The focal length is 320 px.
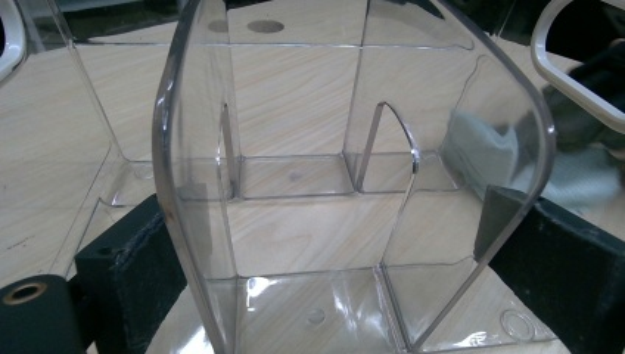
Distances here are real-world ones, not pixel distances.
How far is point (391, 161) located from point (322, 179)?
2.30 inches

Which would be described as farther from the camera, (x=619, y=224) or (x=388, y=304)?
(x=619, y=224)

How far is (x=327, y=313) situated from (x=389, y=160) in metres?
0.13

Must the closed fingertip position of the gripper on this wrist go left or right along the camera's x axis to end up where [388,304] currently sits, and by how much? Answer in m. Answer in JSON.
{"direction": "right", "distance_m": 0.030}

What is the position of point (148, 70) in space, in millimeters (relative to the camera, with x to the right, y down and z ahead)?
(-171, -111, 331)

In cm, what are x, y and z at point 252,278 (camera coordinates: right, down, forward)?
(-3.2, 5.4, 17.2)

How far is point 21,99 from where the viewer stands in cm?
27.9

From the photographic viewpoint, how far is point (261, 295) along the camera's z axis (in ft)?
0.54

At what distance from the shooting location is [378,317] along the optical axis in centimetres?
16.0

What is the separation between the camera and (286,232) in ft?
0.64

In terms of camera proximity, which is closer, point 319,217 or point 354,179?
point 319,217

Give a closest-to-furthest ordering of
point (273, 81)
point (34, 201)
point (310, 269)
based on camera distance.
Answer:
1. point (310, 269)
2. point (34, 201)
3. point (273, 81)

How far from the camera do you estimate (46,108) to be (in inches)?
10.68

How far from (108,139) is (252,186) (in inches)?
4.95

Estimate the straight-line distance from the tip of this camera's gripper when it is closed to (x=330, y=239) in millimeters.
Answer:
84

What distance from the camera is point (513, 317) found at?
0.16 m

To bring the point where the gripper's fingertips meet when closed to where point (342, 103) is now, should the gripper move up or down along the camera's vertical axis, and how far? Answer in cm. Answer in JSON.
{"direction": "up", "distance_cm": 7.7}

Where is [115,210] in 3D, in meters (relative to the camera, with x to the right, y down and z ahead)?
(-0.123, 0.021, 0.199)

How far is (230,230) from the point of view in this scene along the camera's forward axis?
193 millimetres

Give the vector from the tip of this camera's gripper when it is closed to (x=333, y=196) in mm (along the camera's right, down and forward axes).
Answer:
(5, 6, 103)

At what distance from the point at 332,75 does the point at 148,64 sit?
0.646 ft

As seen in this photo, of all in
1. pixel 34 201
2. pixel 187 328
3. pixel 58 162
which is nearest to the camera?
pixel 187 328

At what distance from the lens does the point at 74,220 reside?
191 millimetres

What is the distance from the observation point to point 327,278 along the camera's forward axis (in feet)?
0.57

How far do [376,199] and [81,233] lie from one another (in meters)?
0.18

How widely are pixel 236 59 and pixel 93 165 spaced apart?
0.639 ft

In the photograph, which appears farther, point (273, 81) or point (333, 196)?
point (273, 81)
